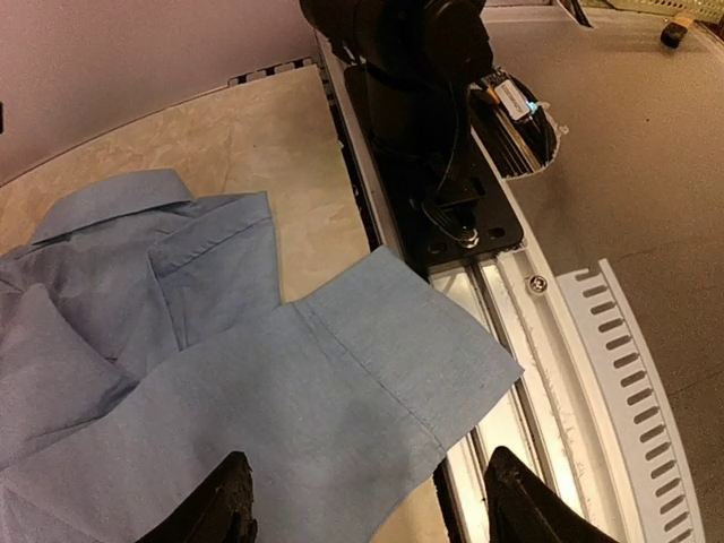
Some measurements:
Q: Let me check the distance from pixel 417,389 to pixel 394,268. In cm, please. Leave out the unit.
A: 6.8
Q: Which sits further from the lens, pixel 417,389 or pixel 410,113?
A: pixel 410,113
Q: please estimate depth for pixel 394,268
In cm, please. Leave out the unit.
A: 21.6
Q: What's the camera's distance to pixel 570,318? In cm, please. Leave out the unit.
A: 19.6
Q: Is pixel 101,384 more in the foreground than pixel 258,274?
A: Yep
